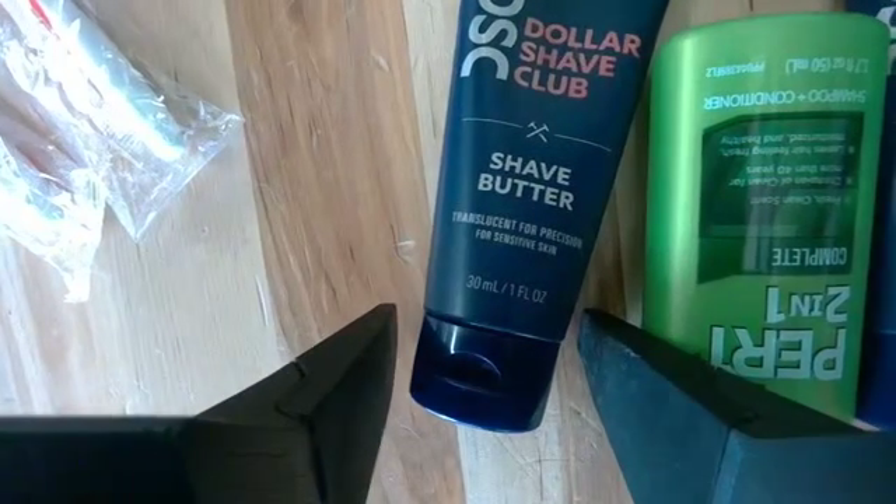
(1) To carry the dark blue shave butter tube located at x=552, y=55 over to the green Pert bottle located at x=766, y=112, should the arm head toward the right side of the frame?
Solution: Yes
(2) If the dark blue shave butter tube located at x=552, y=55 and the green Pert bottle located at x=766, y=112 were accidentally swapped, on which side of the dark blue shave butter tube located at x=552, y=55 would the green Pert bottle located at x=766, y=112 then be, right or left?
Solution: Left
